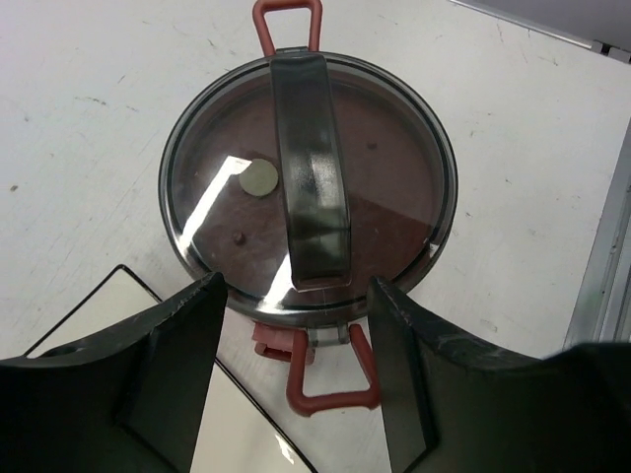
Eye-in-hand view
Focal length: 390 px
| the dark bar handle at (311, 181)_width | 0.9 inches |
| the dark bar handle at (311, 181) len | 4.0 inches |
